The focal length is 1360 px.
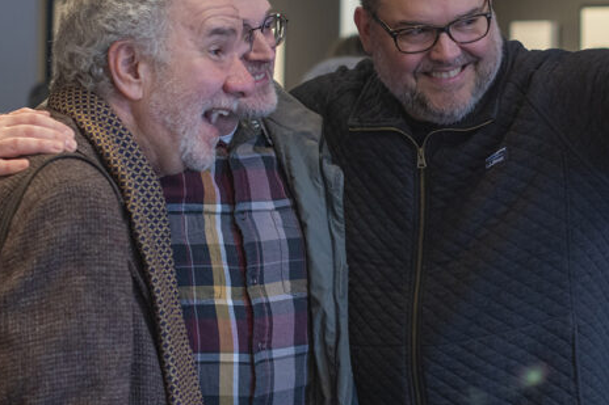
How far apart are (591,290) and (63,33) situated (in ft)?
2.60

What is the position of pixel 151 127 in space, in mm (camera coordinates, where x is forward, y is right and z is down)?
(1706, -190, -93)

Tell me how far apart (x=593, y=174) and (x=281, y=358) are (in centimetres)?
50

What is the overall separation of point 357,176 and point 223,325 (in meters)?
0.33

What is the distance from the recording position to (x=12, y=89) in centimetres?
502

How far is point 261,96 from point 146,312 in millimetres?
366

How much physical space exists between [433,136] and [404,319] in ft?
0.86

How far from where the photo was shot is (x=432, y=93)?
1879mm

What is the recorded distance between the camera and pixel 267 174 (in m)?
1.86

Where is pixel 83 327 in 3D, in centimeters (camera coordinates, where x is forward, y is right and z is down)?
(145, -23, 13)

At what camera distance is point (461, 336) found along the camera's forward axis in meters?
1.85

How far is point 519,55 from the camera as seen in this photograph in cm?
196

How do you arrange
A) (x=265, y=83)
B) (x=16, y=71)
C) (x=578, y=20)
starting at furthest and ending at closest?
(x=578, y=20) > (x=16, y=71) > (x=265, y=83)

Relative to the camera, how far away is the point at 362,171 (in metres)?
1.95

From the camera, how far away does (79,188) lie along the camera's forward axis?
1.50 meters

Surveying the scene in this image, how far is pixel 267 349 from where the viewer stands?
1.77 meters

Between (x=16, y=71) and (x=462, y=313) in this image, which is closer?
(x=462, y=313)

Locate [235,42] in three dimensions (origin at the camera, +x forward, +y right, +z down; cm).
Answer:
(176, -9, -21)

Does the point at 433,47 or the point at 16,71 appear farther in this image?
the point at 16,71

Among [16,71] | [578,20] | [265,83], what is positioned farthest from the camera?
[578,20]

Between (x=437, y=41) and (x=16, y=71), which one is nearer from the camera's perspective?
(x=437, y=41)

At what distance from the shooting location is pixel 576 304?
6.09 feet

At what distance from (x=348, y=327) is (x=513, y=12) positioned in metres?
5.01
